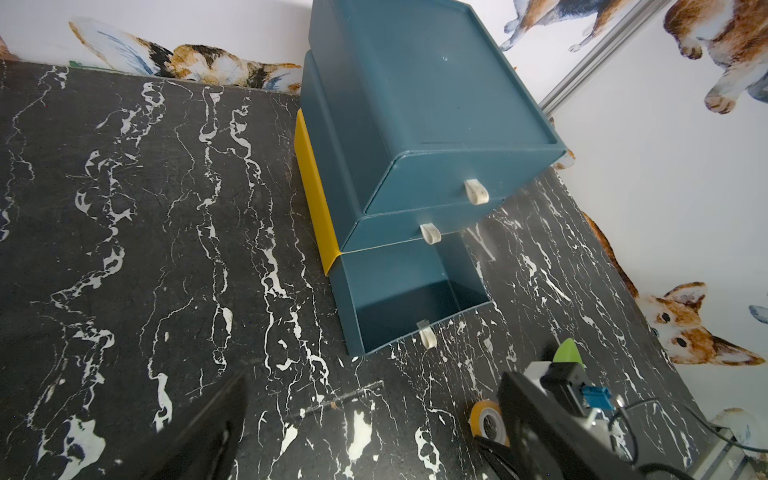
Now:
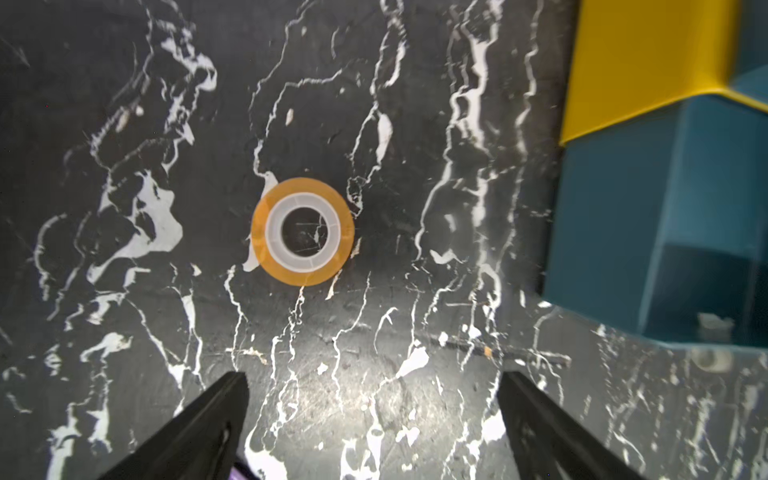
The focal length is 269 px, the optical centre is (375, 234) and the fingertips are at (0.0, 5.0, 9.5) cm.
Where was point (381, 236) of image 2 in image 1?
[243, 373]
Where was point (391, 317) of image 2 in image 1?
[264, 417]
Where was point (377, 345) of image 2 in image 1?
[261, 441]
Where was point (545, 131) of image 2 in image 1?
[318, 272]
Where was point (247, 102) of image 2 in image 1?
[137, 341]
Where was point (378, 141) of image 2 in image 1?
[225, 322]
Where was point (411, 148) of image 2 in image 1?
[246, 316]
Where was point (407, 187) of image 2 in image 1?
[250, 338]
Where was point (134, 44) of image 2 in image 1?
[54, 345]
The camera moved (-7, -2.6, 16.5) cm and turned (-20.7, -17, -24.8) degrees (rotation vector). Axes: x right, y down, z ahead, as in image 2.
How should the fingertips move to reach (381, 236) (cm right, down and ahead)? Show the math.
Same point in image 1: (243, 373)
Lens distortion: small
Corrected for the turn = (243, 373) rotated by (20.7, 17, 24.8) degrees = (318, 220)
Shift in x = 318 - 381 = -63 px
Pixels from centre = 318 - 375 = -57 px
Depth = (focal length × move right - pixels from centre × move ahead) / shift = (269 × (-7) - (-57) × 16.5) / (-63) = (-1883 - (-940.5)) / (-63) = -942.5 / (-63) = 15.0 cm
Right of the camera = (x - centre x) × depth / focal length = (381 - 375) × 15.0 / 269 = 0.3 cm
Down from the camera = (y - centre y) × depth / focal length = (236 - 234) × 15.0 / 269 = 0.1 cm
From the fingertips = (right, down, depth) - fingertips = (0.3, 0.1, 15.0) - (0.0, 5.0, 9.5) = (0.3, -4.9, 5.5) cm
If I closed now, would that point be between the fingertips? no
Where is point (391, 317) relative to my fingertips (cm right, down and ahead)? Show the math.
Same point in image 1: (264, 417)
Lens distortion: small, but non-square pixels can throw off triangulation
Estimated depth ≈ 16.1 cm
Right of the camera ≈ 0.9 cm
Down from the camera ≈ 4.6 cm
From the fingertips = (right, down, depth) - fingertips = (0.9, 4.6, 16.1) - (0.0, 5.0, 9.5) = (0.9, -0.4, 6.6) cm
If I closed now, would that point be between the fingertips? no
